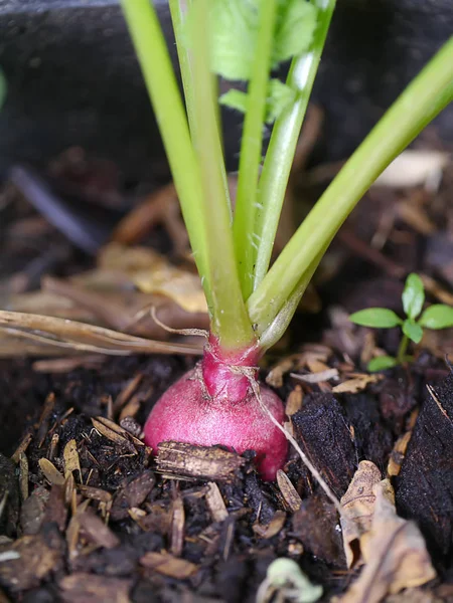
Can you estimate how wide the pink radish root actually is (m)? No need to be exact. 0.03 meters
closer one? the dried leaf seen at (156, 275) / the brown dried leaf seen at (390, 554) The brown dried leaf
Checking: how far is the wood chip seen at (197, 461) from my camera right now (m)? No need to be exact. 0.19 meters
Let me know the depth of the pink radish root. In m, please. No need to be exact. 0.20 meters
